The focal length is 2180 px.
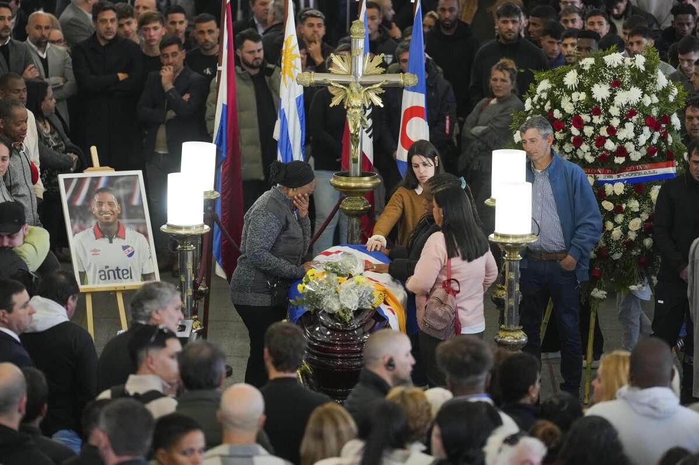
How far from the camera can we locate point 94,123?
856 inches

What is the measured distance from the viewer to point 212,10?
1021 inches

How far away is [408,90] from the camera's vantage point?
61.9 feet

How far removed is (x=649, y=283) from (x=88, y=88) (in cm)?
707

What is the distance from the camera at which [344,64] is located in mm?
15508

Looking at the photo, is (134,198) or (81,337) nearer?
(81,337)

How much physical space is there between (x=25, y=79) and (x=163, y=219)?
272 centimetres

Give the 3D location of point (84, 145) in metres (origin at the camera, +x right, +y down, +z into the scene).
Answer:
(-2.69, -0.88, 22.11)

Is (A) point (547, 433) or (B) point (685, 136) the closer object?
(A) point (547, 433)

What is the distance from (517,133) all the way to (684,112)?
2652 mm

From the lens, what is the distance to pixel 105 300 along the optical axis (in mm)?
20078

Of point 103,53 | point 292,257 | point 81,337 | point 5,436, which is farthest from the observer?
point 103,53

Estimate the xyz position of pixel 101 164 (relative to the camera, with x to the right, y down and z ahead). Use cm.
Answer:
(-251, -69, 2203)

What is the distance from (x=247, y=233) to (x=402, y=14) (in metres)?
11.9

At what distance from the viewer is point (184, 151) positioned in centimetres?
1356

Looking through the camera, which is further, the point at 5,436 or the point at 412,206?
the point at 412,206

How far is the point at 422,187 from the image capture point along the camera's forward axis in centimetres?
1559

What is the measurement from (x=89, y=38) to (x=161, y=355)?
38.6 ft

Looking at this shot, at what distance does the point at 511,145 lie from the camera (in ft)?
55.4

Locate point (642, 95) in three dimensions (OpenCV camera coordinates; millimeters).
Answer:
(2170, -1015, 16187)

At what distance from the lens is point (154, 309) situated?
36.6 feet

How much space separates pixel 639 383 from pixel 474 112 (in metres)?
11.2

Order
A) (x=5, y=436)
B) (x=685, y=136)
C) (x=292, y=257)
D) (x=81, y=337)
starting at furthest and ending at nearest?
(x=685, y=136) → (x=292, y=257) → (x=81, y=337) → (x=5, y=436)
